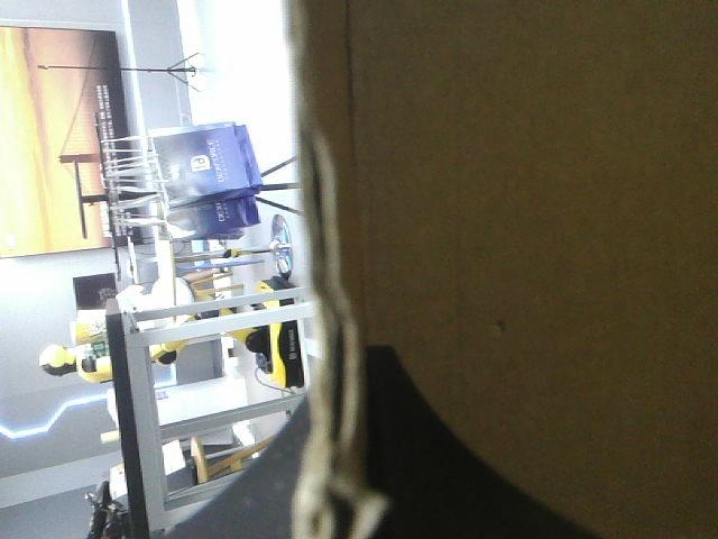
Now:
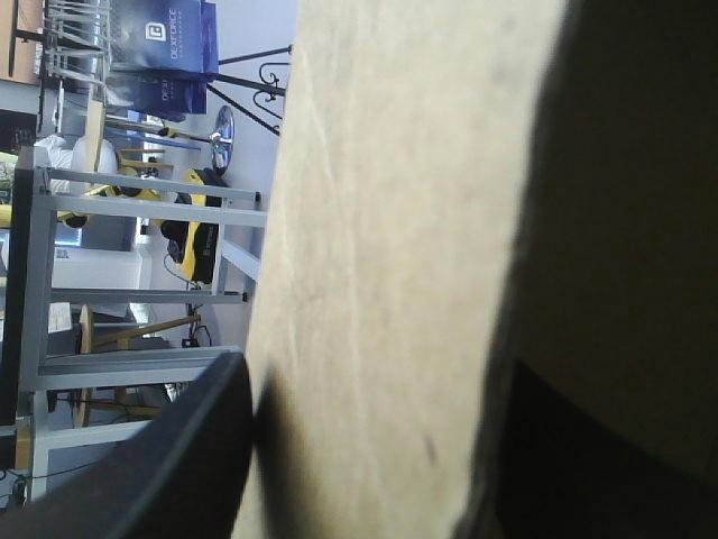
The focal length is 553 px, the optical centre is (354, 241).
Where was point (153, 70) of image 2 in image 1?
[205, 197]
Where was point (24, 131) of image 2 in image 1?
[106, 289]
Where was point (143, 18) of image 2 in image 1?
[187, 155]
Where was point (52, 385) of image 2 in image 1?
[178, 519]
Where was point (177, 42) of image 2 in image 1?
[221, 166]
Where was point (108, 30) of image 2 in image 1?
[159, 174]
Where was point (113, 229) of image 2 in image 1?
[203, 358]
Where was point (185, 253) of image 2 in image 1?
[273, 361]
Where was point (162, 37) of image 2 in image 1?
[206, 166]
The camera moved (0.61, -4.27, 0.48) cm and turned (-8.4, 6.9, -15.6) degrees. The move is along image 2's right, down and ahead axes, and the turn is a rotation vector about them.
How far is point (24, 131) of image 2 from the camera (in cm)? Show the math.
Same point in image 1: (106, 289)
Lens distortion: small
Without the rotation = (106, 289) rotated by (8.4, -6.9, 15.6) degrees = (27, 126)
Disparity in y = 126 - 131 = -5 px, too small to triangulate
Estimated depth ~ 439.7 cm
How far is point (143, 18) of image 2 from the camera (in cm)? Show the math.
Same point in image 1: (187, 155)
Lens distortion: small
Without the rotation = (187, 155) rotated by (8.4, -6.9, 15.6) degrees = (147, 9)
Disparity in y = 9 - 18 = -9 px, too small to triangulate
Estimated depth ~ 197.5 cm
